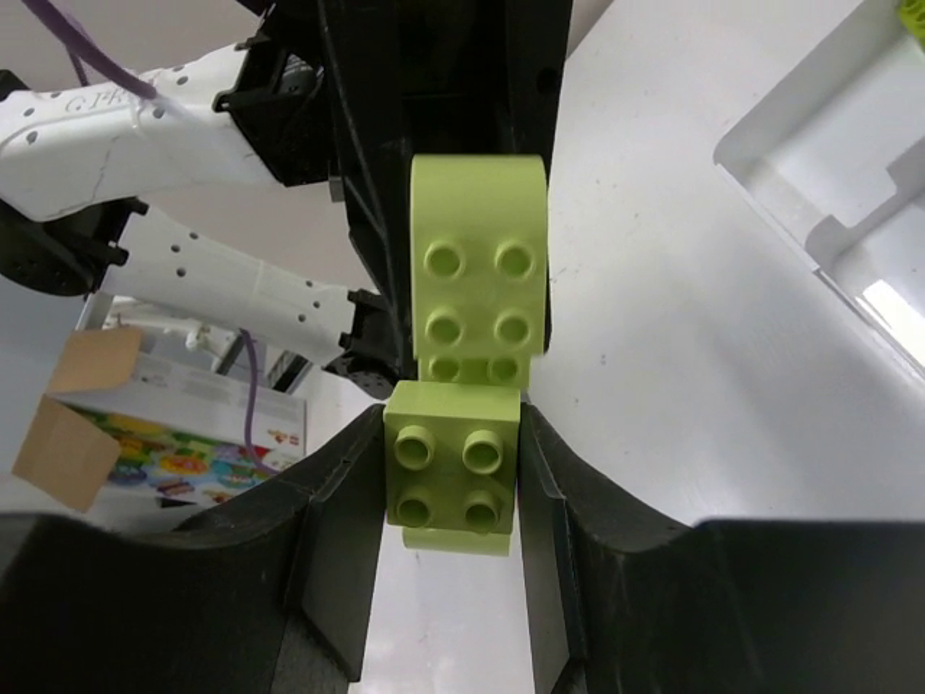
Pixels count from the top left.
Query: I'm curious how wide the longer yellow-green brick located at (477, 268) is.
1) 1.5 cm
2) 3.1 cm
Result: 2
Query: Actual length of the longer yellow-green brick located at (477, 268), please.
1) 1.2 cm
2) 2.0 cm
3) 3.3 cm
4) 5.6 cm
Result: 4
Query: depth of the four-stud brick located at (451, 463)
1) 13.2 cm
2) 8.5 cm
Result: 1
